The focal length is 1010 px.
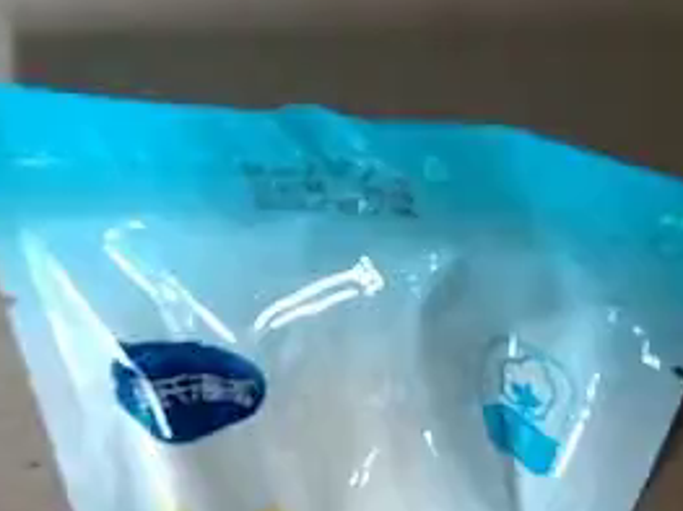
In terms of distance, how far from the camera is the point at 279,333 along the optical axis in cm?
13.6

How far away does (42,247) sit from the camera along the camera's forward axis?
5.35 inches

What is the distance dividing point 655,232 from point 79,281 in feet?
0.248

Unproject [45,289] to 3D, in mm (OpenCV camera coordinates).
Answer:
(-40, 5, 140)

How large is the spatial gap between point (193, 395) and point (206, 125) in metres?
0.039

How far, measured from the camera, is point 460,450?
0.138 m

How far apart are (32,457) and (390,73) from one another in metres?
0.085

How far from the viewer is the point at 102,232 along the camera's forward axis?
134 millimetres

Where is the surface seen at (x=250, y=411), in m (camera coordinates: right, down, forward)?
(-0.013, 0.022, 0.141)

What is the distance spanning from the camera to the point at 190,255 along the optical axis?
13.3cm

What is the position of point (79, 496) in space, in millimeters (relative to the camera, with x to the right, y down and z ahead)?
(-39, 36, 151)

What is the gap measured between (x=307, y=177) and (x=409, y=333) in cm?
2.5

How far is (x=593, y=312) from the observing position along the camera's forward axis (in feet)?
0.408

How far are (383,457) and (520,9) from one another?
0.207 ft

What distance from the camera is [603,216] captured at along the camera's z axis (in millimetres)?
114

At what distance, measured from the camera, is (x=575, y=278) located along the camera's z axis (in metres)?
0.123

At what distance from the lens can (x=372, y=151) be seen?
0.119 meters

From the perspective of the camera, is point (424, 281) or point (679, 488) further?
point (679, 488)

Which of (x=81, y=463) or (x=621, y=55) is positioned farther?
(x=81, y=463)

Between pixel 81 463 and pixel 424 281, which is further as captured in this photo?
pixel 81 463

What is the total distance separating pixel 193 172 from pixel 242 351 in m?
0.026
